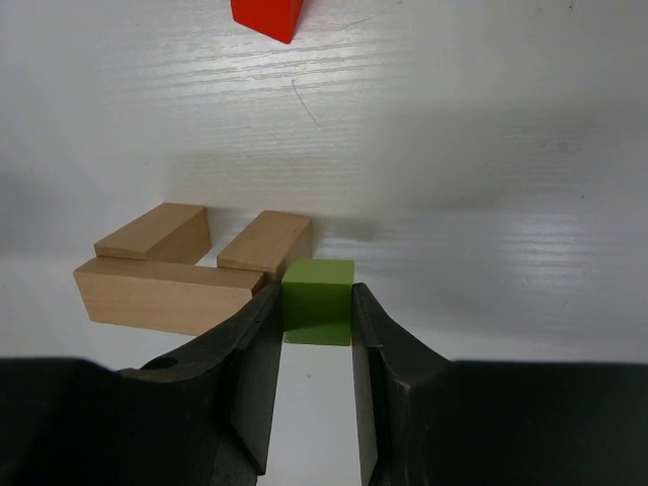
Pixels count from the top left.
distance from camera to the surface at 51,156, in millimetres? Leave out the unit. 207
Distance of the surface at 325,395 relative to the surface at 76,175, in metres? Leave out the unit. 0.185
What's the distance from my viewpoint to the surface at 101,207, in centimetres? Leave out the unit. 21.4
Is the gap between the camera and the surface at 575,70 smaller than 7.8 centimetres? No
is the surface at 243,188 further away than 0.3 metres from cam No
